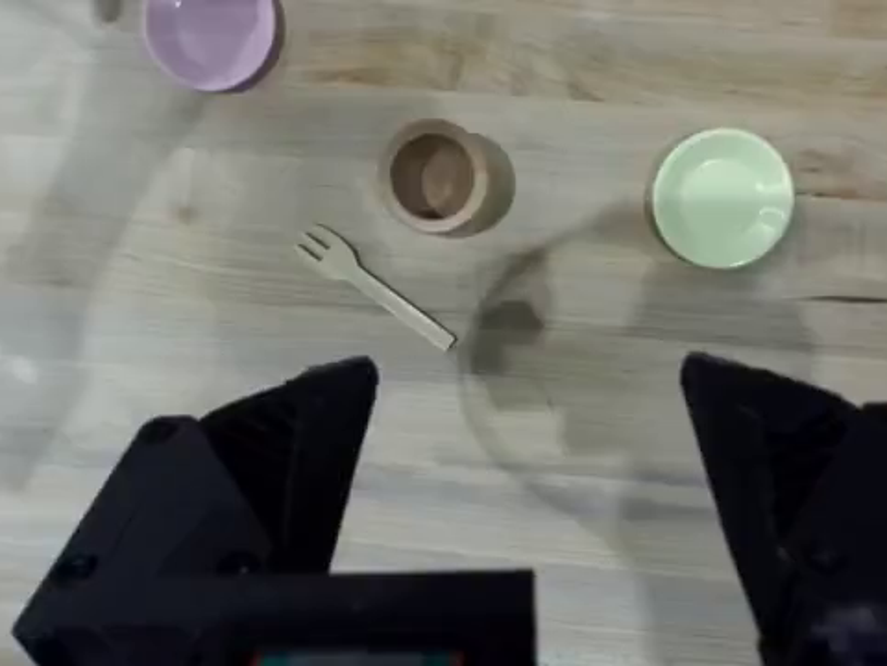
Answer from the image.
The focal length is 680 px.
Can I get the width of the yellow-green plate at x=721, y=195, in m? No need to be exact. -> About 0.08m across.
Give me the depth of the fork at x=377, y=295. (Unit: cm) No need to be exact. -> Its depth is about 41cm.
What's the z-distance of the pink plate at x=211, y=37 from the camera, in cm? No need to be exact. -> 40cm, roughly.
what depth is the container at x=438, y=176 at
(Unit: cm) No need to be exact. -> I'd estimate 39cm.
